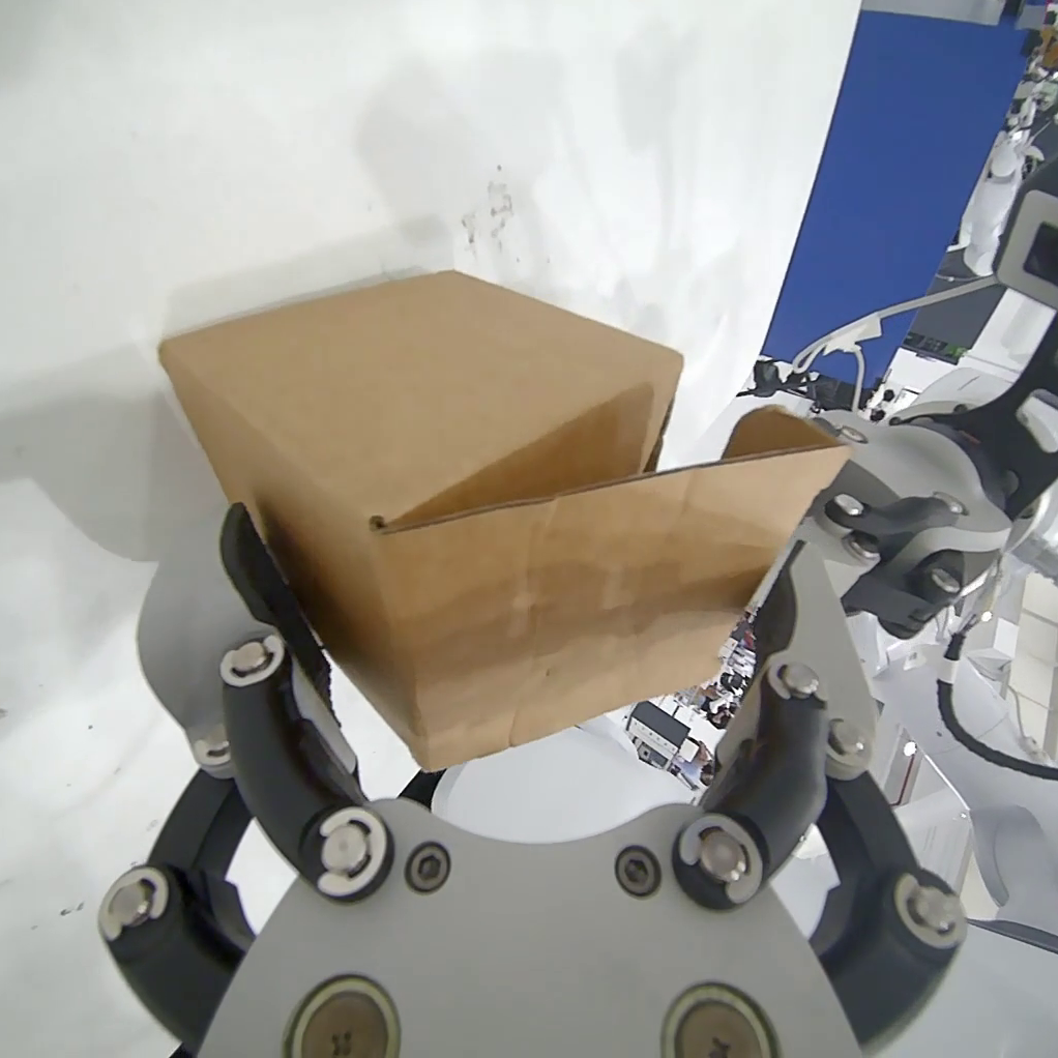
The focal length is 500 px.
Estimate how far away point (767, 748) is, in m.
0.07
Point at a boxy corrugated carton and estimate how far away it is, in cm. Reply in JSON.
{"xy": [421, 399], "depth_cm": 8.6}
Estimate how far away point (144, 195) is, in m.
0.09
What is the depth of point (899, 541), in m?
0.14
